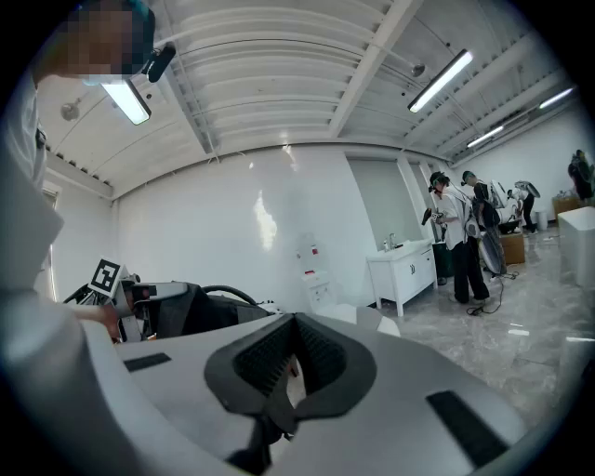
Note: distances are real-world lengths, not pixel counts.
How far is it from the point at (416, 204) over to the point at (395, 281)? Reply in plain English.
Around 2.16 m, point to point.
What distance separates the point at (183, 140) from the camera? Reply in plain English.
Somewhere near 1.29 m.
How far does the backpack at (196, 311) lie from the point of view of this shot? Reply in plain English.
About 0.23 m.
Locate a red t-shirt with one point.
This image doesn't seem to have a red t-shirt in it.
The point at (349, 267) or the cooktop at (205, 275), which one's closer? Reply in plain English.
I'd need a view that shows the cooktop, and this one doesn't.
